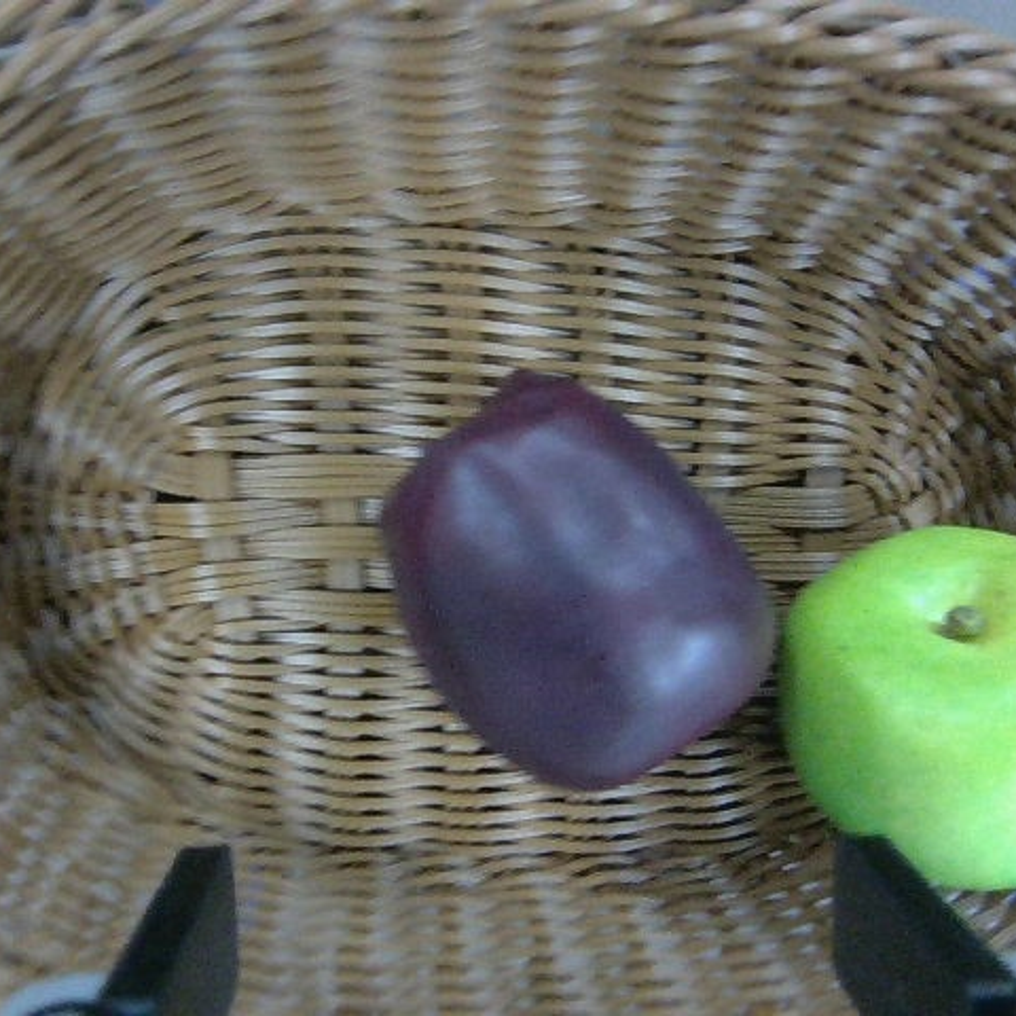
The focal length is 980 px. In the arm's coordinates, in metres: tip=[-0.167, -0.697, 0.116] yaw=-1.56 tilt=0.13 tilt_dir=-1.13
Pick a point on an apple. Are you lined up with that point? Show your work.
Apple: at (955, 672)
Spot straight below the gripper: (482, 760)
Gap right in the image ≈ 0.101 m
Gap up in the image ≈ 0.018 m
Image right, in the arm's axes = (cos(yaw), sin(yaw)) = (cos(-1.56), sin(-1.56)) = (0.011, -1.000)
Image up, in the arm's axes = (-sin(yaw), cos(yaw)) = (1.000, 0.011)
Move = gap right × image right + gap up × image up = 0.101 × (0.011, -1.000) + 0.018 × (1.000, 0.011) = (0.019, -0.101) m
Goal = tip + move = (-0.167, -0.697) + (0.019, -0.101) = (-0.148, -0.798) m
Length of the move = √(0.019² + (-0.101)²) = 0.103 m
Lined up (within 0.02 m)? 0.103 ≥ 0.02, so no
